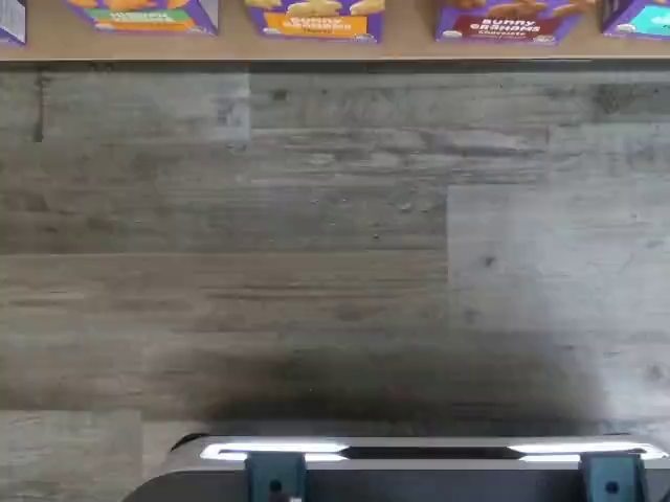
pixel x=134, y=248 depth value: 80.0 cm
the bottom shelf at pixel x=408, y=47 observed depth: 72.3 cm
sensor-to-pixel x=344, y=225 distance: 79.3 cm
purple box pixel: x=513, y=21
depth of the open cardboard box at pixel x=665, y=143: Not in frame
